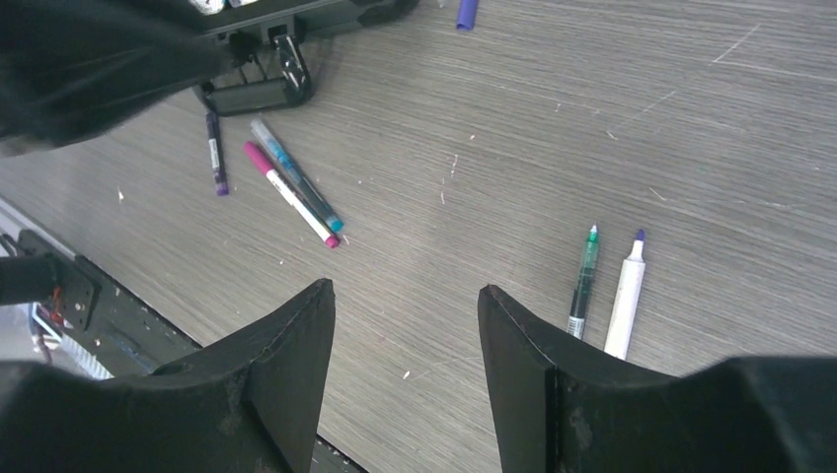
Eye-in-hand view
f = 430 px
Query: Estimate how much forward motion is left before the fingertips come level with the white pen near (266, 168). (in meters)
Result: 0.226 m or so.
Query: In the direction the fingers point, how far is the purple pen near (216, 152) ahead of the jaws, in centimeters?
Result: It's 26.4 cm.
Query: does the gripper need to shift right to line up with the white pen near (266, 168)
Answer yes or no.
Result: No.
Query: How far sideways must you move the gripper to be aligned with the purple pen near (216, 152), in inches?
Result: Something like 7.7 in to the left.
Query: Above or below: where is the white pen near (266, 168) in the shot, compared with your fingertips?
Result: In the shot, the white pen near (266, 168) is above the fingertips.
